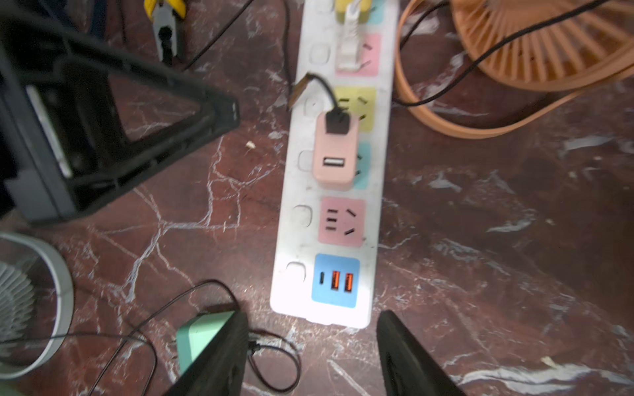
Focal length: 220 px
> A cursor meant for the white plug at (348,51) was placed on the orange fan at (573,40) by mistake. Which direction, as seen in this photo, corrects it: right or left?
Left.
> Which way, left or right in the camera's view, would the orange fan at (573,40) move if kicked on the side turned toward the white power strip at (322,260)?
Right.
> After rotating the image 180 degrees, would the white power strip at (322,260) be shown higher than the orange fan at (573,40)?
Yes.
